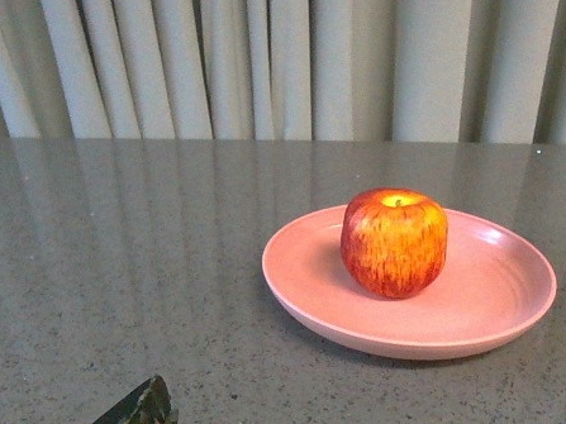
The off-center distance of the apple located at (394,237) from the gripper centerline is 3 cm to the right.
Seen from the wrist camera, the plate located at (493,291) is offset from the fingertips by 11 cm to the right.
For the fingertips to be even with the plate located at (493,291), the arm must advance 22 cm.
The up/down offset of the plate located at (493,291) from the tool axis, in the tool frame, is 11 cm down.
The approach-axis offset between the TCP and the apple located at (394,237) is 20 cm.
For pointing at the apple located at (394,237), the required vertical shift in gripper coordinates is down.
